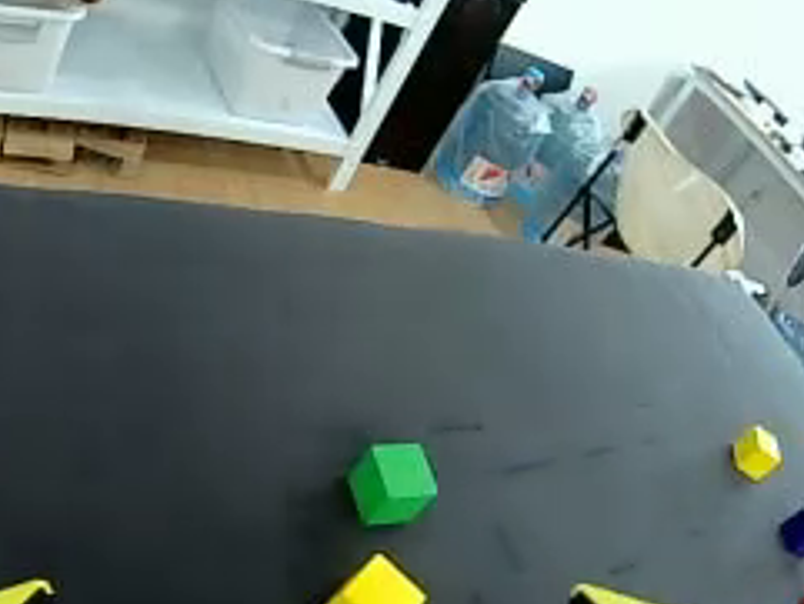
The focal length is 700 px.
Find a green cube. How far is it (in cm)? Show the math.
Location: (391, 482)
Edges: (379, 443), (406, 523)
Size in pixels = √((406 - 379)² + (523 - 443)²) = 84 px
Actual size ≈ 4.3 cm
Distance from the camera = focal length × actual size / size in pixels = 700 × 4.3 / 84 = 35.8 cm
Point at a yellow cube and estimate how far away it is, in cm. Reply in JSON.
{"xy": [378, 598], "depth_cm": 28.3}
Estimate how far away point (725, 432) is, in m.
0.556
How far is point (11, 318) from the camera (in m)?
0.334
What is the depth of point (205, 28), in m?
1.875
